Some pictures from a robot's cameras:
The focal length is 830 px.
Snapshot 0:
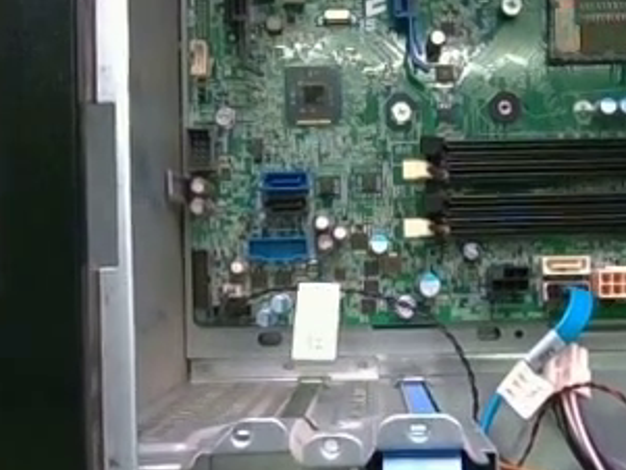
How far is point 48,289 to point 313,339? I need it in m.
approx. 0.105 m
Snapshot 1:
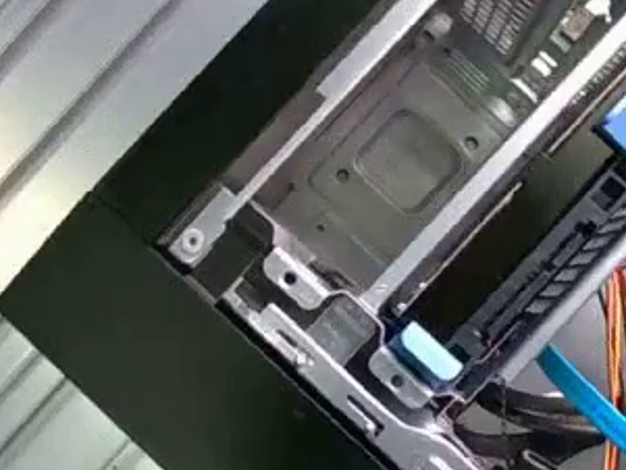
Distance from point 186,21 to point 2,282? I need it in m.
approx. 0.142 m
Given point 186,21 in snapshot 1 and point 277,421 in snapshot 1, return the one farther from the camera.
point 186,21 in snapshot 1
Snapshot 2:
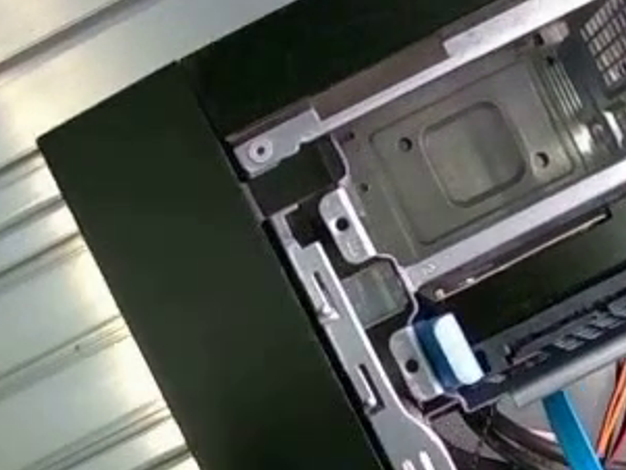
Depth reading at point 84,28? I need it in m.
approx. 0.361 m
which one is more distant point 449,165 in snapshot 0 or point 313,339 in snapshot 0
point 449,165 in snapshot 0
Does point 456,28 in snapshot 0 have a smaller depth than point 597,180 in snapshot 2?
no
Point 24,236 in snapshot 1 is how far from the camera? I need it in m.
approx. 0.376 m
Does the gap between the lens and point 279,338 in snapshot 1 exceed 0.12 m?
yes
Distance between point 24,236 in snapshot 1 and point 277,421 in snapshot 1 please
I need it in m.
approx. 0.229 m
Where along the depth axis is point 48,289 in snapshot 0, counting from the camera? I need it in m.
approx. 0.157 m
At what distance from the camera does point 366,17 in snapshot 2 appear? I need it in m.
approx. 0.175 m
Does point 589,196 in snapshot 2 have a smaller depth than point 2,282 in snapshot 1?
yes
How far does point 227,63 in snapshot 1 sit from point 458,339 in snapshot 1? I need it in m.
approx. 0.086 m
